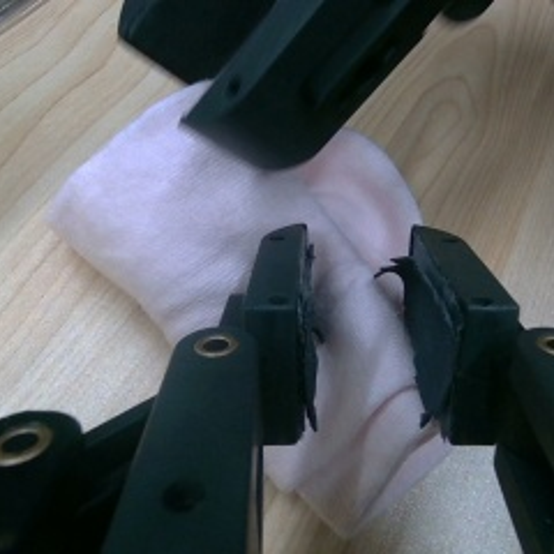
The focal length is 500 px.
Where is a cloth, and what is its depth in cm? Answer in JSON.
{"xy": [165, 213], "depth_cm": 9.9}
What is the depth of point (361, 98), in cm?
8.9
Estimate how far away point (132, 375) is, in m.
0.115
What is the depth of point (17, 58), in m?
0.169
